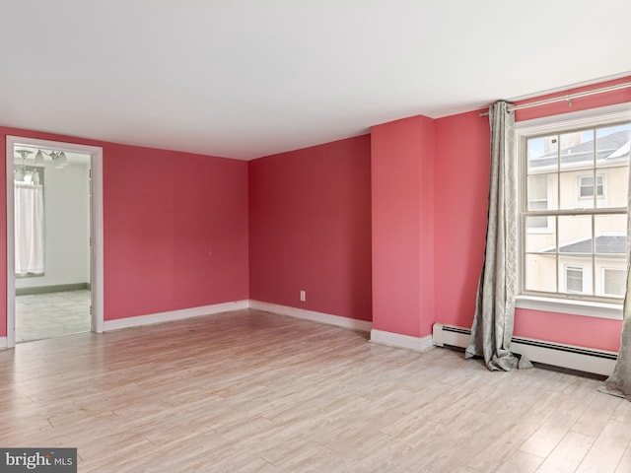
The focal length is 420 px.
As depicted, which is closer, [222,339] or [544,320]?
[544,320]

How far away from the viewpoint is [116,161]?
17.5 ft

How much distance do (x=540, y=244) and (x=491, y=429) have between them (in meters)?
1.94

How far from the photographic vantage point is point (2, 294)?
4.52m

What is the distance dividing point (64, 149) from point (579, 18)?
5.16 metres

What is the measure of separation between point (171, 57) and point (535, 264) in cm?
351

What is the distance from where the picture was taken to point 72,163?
8.37 m

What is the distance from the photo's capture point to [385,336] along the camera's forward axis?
452cm

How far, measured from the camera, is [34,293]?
26.6ft

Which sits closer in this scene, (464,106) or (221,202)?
(464,106)

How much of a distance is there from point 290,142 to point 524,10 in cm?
355

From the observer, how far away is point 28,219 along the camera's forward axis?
7984mm

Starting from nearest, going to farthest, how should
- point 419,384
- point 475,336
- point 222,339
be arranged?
1. point 419,384
2. point 475,336
3. point 222,339

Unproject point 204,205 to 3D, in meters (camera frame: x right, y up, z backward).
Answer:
(-1.65, 0.46, -6.22)

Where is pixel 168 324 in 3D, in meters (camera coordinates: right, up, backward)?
(-1.97, -1.18, -5.58)

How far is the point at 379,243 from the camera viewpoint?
180 inches

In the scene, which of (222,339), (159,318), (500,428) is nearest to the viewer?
(500,428)

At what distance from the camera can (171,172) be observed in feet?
19.2

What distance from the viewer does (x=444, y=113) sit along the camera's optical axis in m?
4.23

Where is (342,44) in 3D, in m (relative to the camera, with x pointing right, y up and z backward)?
(0.17, 1.21, -2.62)

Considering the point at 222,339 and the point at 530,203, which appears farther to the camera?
the point at 222,339

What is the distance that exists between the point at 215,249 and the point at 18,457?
4.18 m

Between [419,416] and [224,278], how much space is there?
14.0 ft
